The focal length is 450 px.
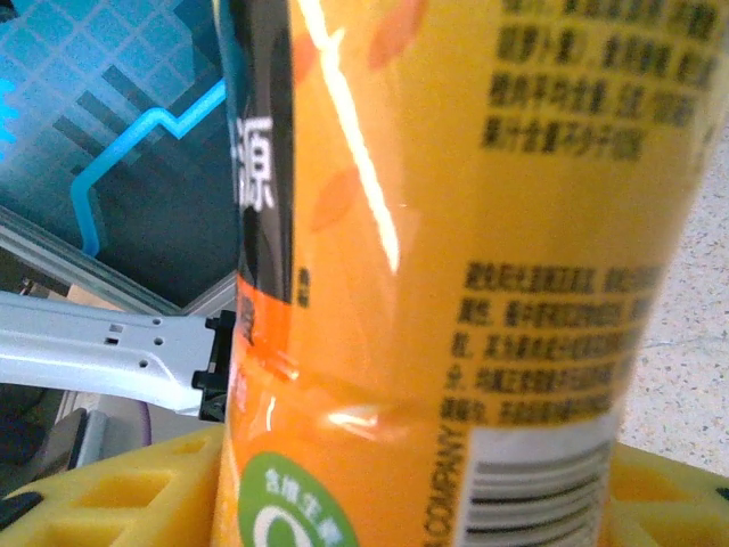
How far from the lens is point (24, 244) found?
54.7 centimetres

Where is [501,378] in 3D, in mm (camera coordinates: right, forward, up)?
(14, 47, -11)

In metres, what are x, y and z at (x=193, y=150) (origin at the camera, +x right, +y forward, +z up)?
(-0.216, 0.553, 0.158)

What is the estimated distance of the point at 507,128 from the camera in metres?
0.042

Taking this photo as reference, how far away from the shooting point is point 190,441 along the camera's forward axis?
0.079m

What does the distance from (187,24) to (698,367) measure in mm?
543

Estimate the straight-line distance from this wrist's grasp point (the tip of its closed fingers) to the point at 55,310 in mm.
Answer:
302

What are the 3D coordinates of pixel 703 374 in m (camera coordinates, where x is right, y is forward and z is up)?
(0.216, 0.282, -0.062)

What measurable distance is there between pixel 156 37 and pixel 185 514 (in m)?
0.526

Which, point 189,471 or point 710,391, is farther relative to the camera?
point 710,391

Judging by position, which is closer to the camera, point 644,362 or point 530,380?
point 530,380

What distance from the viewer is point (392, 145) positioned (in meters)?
0.044

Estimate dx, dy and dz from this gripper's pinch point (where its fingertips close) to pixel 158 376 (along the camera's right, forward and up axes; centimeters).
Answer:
(-14.5, 21.5, -3.4)

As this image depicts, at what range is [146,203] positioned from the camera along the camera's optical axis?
0.587m

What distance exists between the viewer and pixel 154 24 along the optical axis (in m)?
0.451

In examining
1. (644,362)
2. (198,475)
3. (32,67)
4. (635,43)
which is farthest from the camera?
(32,67)

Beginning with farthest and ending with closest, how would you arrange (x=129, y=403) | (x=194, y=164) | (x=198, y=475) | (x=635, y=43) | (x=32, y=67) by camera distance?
(x=129, y=403) > (x=194, y=164) > (x=32, y=67) > (x=198, y=475) > (x=635, y=43)

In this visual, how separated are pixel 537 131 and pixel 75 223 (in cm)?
67.1

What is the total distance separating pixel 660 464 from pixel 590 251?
47mm

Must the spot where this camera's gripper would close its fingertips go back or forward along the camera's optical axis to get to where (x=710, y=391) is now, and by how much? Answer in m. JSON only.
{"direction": "forward", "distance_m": 0.183}

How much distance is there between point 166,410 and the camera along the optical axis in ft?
1.910

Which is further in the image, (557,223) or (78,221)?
(78,221)

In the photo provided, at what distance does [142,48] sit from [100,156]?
14.4cm

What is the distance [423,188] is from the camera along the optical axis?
4.5 centimetres

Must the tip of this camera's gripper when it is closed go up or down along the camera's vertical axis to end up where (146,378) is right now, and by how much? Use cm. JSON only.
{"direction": "down", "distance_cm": 3.5}

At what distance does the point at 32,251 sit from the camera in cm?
55.6
